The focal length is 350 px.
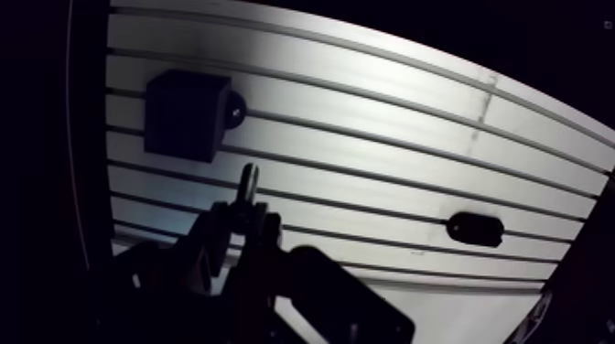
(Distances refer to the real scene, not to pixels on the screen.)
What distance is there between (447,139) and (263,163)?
0.762ft

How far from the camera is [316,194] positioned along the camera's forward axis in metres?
0.45

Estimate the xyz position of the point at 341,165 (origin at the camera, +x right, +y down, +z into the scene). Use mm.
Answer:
(46, -20, 429)

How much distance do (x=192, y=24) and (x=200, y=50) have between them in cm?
3.2

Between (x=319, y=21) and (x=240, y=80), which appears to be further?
(x=240, y=80)

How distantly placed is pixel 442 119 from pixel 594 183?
34.7 cm

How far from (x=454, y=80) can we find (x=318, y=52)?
0.17 m

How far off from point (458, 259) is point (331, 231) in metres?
0.22

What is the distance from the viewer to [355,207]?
18.42 inches

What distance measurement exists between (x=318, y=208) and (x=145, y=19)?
1.047 ft

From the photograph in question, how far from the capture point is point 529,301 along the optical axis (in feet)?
1.87

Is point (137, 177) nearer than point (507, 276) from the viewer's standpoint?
Yes

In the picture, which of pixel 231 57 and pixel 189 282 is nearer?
pixel 189 282

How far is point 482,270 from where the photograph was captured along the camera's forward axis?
533 millimetres

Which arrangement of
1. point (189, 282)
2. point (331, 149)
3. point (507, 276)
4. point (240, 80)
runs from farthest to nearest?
point (507, 276) → point (331, 149) → point (240, 80) → point (189, 282)

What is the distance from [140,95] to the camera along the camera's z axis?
1.261 feet

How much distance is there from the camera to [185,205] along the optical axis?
0.46m

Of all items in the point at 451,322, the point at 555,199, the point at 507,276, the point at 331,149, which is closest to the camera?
the point at 331,149

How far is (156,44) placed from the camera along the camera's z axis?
350 mm

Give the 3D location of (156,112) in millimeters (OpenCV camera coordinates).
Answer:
(-144, -68, 318)

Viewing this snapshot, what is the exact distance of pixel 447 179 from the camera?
44.3 centimetres

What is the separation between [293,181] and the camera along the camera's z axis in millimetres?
441

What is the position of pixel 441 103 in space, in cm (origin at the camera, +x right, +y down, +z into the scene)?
(16.5, -9.3, 39.1)
